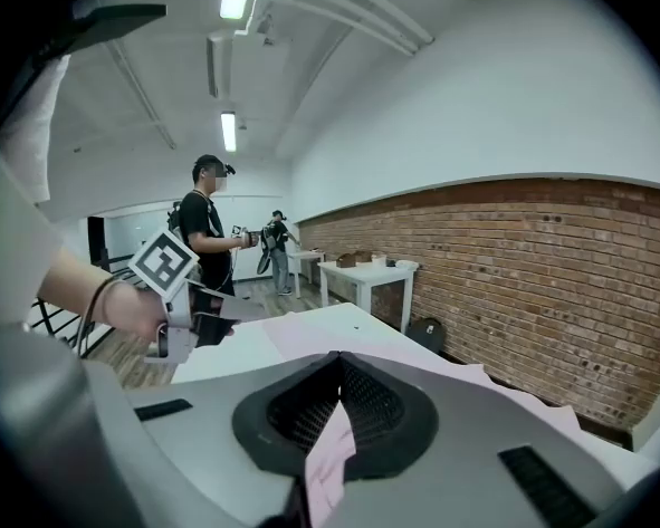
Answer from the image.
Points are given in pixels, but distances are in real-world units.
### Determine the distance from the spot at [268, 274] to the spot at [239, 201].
About 1.92 meters.

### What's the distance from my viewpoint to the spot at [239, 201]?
I'd estimate 3.71 meters.

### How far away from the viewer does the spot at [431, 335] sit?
That's 1.13 meters.

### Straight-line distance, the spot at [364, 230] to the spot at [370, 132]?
Around 1.09 meters, point to point.

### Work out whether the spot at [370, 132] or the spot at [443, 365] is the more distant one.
The spot at [370, 132] is deeper.

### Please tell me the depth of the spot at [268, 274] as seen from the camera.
That's 4.16 meters.

